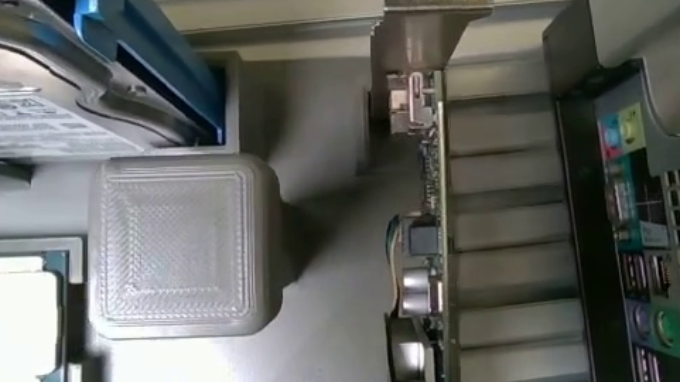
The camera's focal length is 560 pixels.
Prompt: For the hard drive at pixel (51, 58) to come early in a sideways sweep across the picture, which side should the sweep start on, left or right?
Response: Left.

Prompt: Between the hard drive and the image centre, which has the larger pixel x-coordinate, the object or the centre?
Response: The centre.

